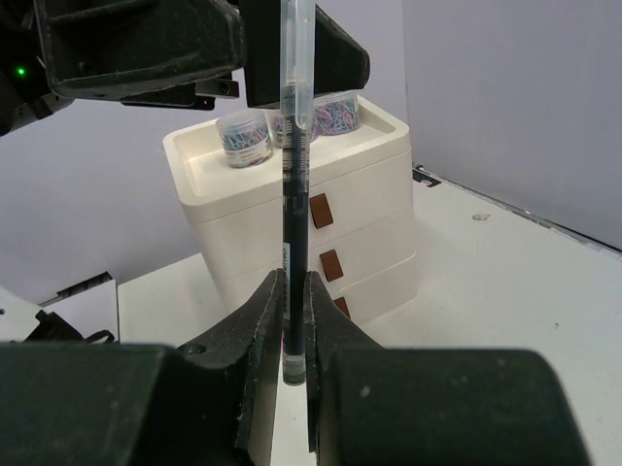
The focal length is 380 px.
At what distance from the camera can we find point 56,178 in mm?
648

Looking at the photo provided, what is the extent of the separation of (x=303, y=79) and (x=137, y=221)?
2.293 feet

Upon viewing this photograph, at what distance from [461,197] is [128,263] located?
68.9 cm

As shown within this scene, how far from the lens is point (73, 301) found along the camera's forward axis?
710mm

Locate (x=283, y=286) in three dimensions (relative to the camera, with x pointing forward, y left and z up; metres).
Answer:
(0.139, 0.010, -0.018)

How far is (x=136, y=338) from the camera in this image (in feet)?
1.964

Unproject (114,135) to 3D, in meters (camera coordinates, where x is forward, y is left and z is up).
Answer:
(0.657, 0.343, 0.180)

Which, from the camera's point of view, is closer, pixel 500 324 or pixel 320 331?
pixel 320 331

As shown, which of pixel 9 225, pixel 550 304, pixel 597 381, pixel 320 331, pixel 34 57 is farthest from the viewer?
pixel 9 225

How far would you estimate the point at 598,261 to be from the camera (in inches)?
21.80

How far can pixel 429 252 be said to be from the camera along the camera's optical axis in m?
0.643

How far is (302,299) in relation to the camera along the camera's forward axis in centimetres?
14.1

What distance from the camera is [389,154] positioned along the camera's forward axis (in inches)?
16.98

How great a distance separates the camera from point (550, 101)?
1.946 ft

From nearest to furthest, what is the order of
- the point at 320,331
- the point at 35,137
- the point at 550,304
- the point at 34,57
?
1. the point at 320,331
2. the point at 34,57
3. the point at 550,304
4. the point at 35,137

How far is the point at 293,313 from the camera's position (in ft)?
0.463

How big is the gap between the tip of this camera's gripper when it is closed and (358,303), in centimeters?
37.8

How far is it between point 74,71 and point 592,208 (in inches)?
27.96

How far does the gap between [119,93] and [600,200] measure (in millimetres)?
687

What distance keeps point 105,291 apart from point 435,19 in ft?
2.676

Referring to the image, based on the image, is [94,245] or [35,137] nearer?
[35,137]

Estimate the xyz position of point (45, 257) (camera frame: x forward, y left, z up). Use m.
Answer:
(0.698, 0.493, -0.035)

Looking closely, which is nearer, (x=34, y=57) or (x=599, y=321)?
(x=34, y=57)

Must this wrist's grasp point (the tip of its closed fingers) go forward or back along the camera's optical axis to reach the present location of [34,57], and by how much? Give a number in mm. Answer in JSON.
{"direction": "forward", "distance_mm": 78}

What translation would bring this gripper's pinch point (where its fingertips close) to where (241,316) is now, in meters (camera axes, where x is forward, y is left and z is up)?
(-0.052, 0.012, -0.003)

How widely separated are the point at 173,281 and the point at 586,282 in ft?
2.196

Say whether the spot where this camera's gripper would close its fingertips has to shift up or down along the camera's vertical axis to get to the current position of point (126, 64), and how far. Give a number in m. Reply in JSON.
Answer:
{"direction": "up", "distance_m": 0.078}
